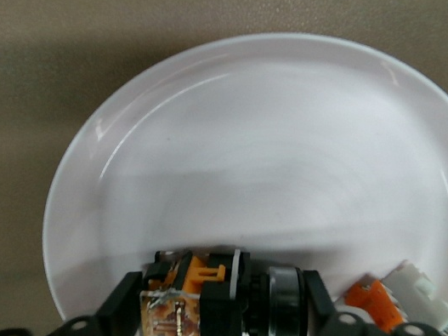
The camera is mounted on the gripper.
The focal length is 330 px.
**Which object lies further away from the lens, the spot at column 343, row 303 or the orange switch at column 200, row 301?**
the spot at column 343, row 303

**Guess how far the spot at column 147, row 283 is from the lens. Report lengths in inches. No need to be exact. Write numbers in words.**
five inches

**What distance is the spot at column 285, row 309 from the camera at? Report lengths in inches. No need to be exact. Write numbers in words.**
five inches

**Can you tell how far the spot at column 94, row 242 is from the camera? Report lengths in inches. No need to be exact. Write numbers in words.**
six inches

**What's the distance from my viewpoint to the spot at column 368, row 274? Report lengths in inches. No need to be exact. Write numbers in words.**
six inches

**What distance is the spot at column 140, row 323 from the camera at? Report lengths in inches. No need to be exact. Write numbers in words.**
five inches

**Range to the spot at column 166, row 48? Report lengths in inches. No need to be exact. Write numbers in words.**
five inches

